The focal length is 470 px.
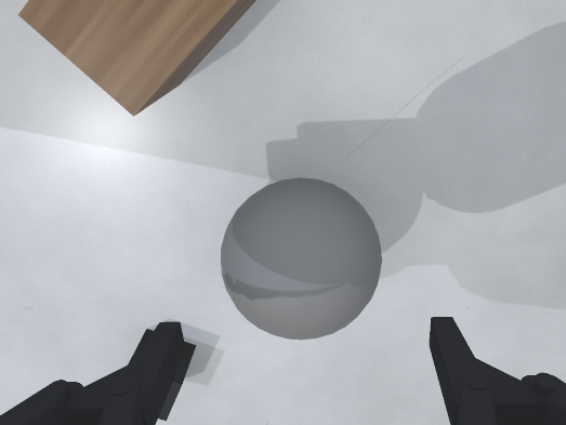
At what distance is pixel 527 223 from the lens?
186mm

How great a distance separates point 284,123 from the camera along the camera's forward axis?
176mm

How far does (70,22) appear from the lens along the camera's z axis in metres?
0.12

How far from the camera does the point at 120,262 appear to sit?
0.21 meters

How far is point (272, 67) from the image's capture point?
168 mm

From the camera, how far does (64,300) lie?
221 mm

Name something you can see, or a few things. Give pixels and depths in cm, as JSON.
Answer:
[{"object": "ball", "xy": [301, 259], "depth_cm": 14.0}]

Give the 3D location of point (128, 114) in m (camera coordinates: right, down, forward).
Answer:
(-0.057, -0.037, 0.180)

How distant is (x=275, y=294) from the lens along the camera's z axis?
14.3 cm

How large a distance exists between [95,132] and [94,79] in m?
0.06

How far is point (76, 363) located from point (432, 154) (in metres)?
0.19

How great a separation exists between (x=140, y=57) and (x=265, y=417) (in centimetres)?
19.1

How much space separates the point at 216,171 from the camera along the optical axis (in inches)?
7.37

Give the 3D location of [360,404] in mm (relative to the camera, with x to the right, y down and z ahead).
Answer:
(40, 97, 237)
